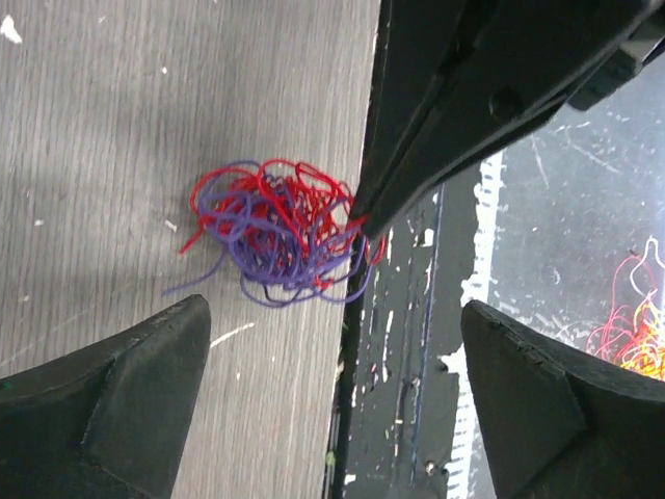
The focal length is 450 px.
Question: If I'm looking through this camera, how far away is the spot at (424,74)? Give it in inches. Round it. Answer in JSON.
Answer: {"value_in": 4}

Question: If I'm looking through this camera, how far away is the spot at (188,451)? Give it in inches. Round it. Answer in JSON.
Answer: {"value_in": 10}

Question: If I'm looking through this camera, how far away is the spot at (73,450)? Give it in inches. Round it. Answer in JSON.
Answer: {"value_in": 3}

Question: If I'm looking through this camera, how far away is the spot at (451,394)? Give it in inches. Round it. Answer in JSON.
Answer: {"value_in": 14}

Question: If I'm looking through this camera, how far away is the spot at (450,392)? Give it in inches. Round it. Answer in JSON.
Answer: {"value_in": 14}

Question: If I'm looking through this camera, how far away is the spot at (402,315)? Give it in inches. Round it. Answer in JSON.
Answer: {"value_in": 13}

